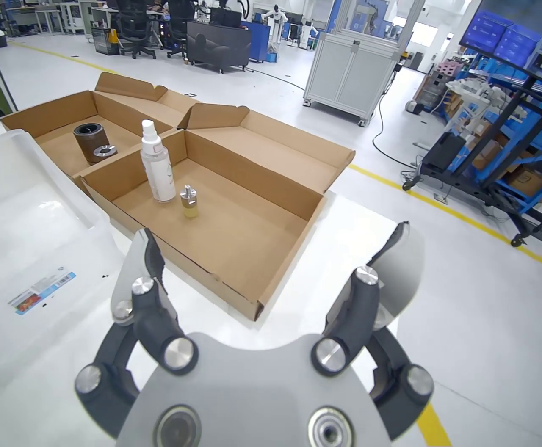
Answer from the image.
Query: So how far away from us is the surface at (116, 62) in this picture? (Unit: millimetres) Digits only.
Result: 2850
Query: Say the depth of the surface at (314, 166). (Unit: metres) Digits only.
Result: 0.453
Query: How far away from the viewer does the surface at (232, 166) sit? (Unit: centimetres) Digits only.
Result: 40.7
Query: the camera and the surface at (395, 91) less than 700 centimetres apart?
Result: yes
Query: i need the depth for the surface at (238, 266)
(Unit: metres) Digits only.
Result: 0.301
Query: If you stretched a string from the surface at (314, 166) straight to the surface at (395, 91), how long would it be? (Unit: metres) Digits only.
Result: 5.113
